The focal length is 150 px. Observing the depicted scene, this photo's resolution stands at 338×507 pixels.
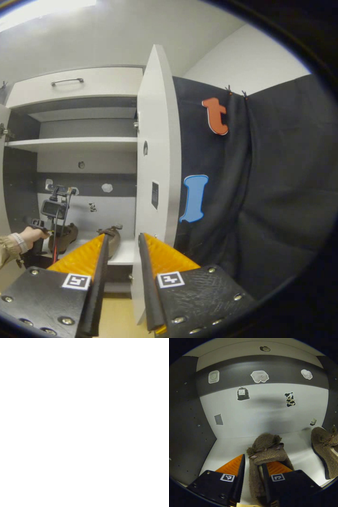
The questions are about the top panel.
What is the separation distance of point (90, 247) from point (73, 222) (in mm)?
666

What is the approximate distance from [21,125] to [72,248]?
0.605 metres

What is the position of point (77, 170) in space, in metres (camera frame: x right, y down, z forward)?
(-0.417, 0.007, 0.600)

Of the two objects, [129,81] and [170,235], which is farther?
[129,81]

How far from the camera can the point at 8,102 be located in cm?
24.7

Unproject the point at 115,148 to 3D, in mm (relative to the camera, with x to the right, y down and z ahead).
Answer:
(-200, -91, 537)

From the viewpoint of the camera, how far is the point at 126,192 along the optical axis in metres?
0.676

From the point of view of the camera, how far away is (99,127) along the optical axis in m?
0.639

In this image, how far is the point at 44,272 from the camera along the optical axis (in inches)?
1.69

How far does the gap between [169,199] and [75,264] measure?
4.71 inches

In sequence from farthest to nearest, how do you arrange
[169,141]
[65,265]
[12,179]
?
[12,179], [169,141], [65,265]

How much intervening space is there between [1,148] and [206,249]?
121.7 cm

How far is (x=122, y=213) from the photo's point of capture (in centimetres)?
66.9

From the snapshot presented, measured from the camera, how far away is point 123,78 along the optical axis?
39.7 cm

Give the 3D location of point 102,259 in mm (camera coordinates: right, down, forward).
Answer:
(-43, 76, 83)

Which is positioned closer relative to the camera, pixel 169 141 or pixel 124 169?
pixel 169 141

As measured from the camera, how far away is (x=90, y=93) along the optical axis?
0.363 meters

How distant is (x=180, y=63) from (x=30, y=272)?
277.8 centimetres

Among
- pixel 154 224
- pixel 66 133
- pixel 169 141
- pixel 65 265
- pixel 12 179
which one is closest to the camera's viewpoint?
pixel 65 265

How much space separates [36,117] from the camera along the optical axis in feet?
1.440

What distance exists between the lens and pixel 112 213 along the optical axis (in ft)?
2.140

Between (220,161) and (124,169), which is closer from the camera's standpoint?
(124,169)

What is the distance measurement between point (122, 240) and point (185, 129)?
703 millimetres
